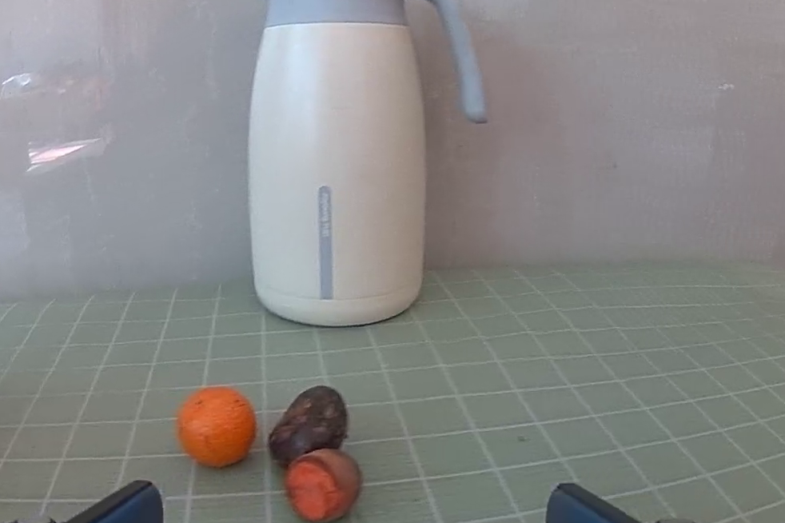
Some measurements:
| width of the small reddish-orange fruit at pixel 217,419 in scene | 38 mm |
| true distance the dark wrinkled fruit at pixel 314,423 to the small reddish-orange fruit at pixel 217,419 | 46 mm |
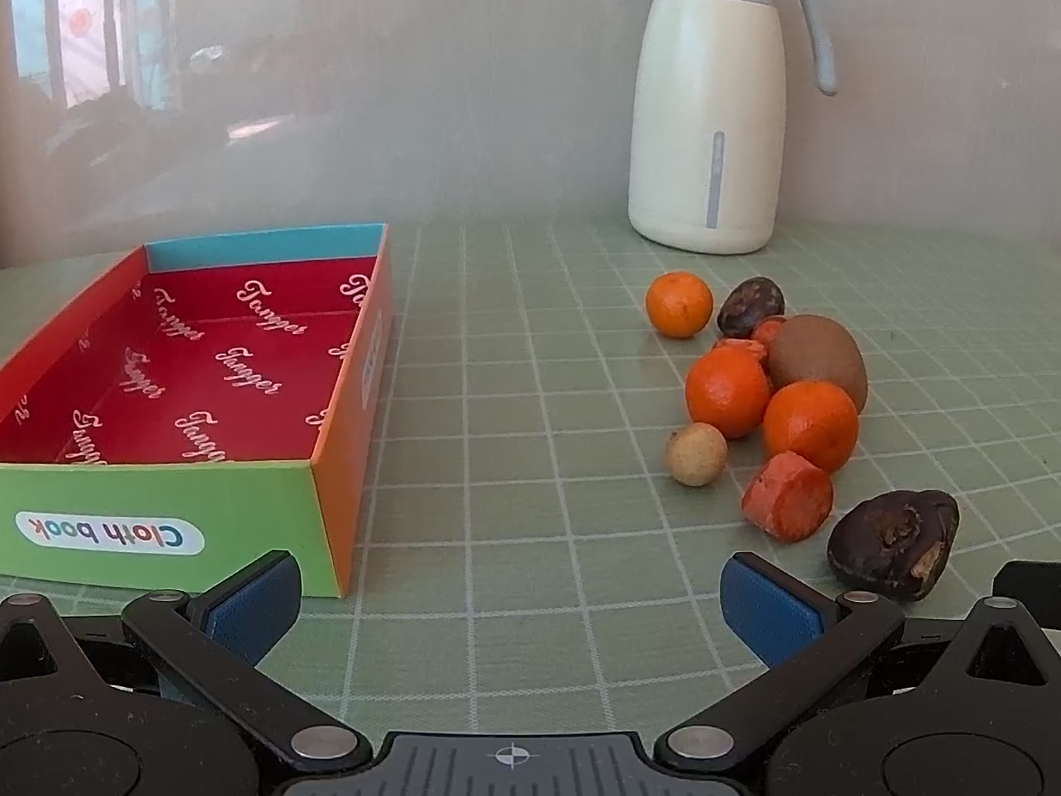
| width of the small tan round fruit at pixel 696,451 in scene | 25 mm |
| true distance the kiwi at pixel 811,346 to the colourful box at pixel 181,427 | 304 mm |
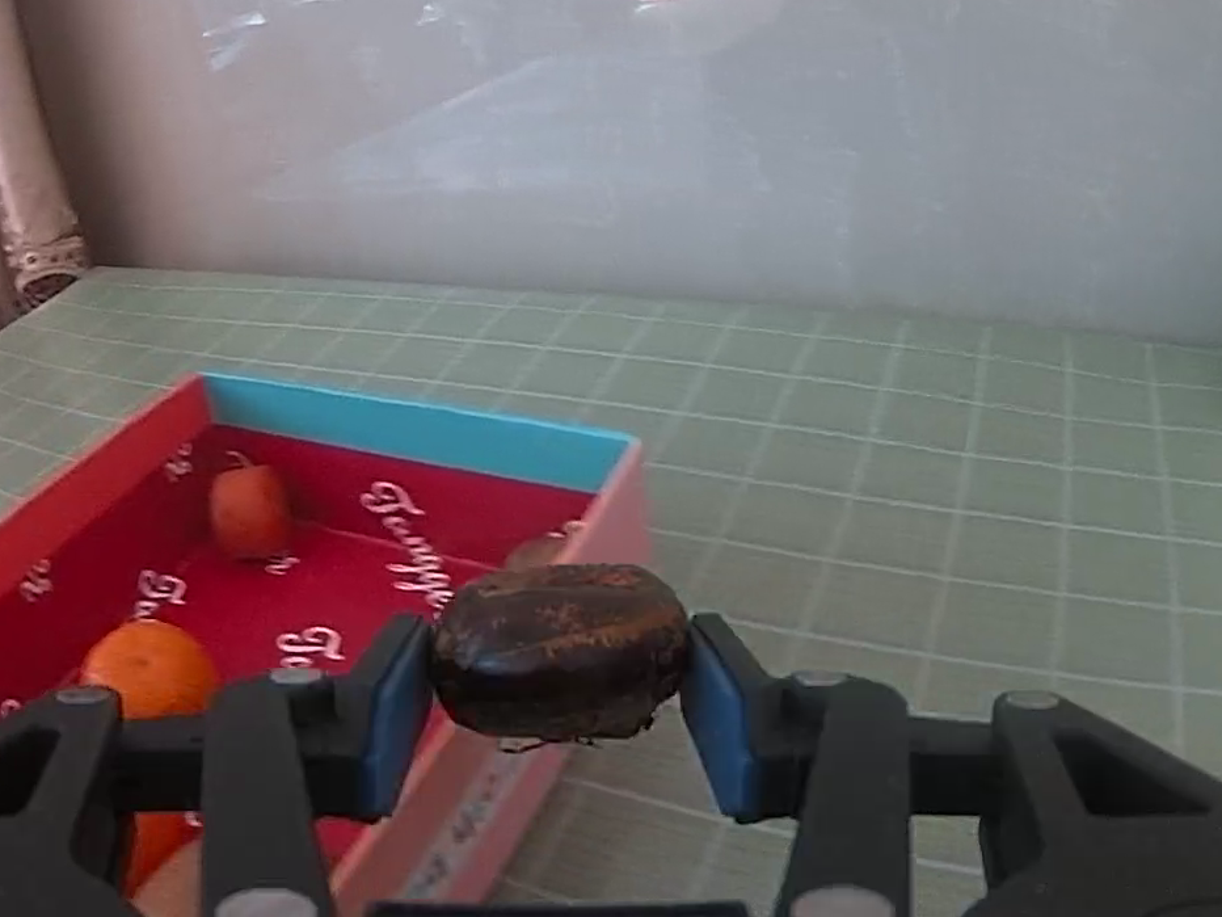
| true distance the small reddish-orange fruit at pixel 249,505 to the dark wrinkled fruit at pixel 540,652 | 218 mm |
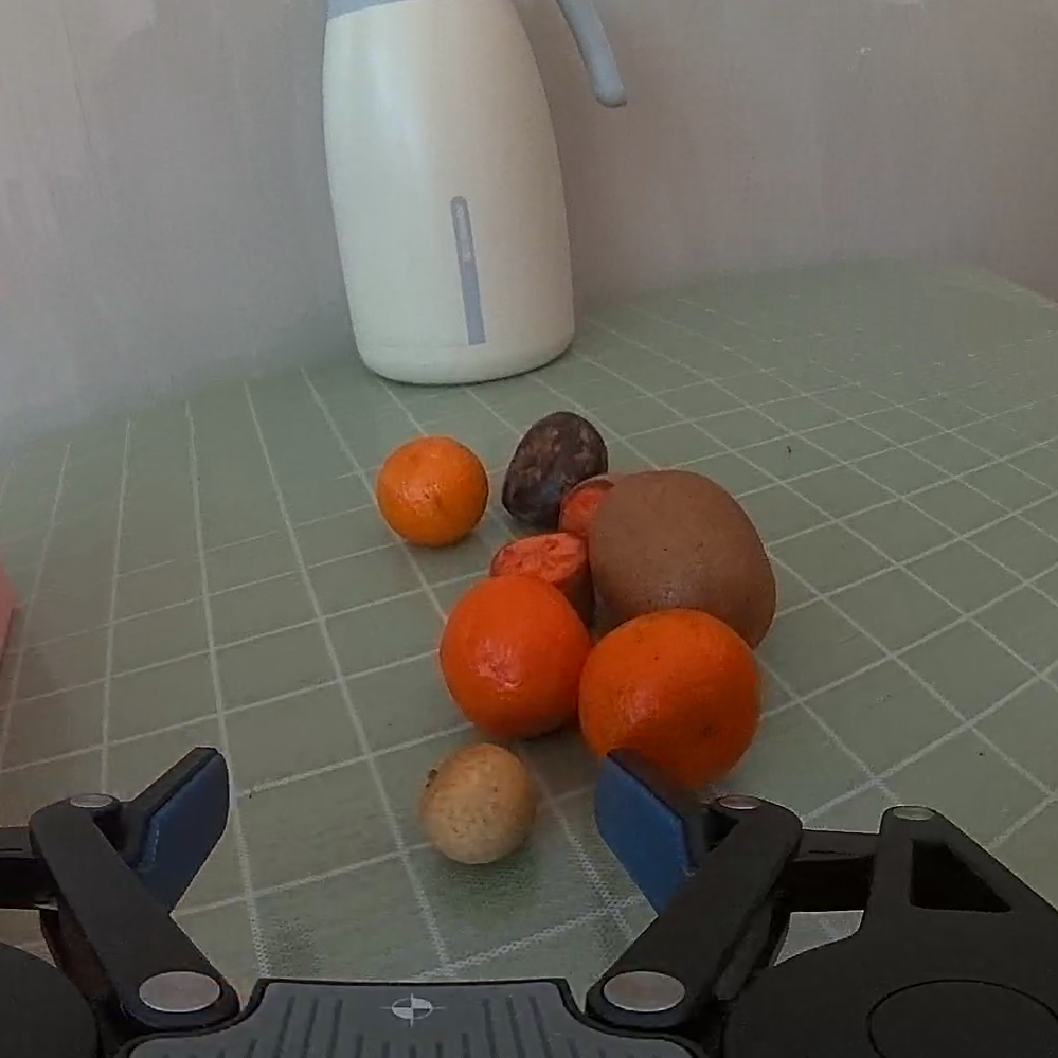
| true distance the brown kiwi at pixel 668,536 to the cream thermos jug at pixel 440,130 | 267 mm |
